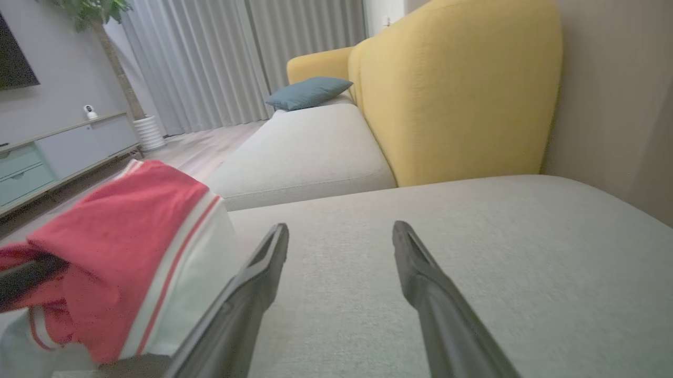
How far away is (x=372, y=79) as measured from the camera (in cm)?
98.1

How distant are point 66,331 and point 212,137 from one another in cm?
344.2

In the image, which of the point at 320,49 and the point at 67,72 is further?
the point at 320,49

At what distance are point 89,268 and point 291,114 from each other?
1.43 meters

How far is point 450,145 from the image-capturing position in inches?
21.16

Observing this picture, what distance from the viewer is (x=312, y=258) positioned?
0.32 m

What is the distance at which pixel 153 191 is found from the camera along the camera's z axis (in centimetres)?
21.9

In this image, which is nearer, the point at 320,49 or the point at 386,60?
the point at 386,60

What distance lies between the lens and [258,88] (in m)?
3.49

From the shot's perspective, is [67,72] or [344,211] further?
[67,72]

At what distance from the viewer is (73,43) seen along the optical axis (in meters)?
2.43

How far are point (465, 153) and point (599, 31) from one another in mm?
280

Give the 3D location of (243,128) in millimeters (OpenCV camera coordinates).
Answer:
(-1215, -1068, 3366)

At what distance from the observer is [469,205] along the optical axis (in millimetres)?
383

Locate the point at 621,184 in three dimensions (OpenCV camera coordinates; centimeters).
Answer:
(47.1, -4.2, 40.6)

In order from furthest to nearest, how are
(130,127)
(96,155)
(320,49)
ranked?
(320,49) > (130,127) > (96,155)

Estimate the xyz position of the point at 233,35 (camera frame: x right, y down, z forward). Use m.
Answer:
(-1.295, -2.198, 3.194)

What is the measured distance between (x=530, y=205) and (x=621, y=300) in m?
0.17

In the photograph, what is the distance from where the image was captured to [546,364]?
188mm

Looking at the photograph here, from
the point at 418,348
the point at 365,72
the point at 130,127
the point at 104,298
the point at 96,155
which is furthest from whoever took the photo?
the point at 130,127

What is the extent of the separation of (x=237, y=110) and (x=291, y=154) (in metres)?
3.37

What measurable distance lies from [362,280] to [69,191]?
2949mm

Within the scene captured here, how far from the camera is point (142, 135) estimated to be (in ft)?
9.59
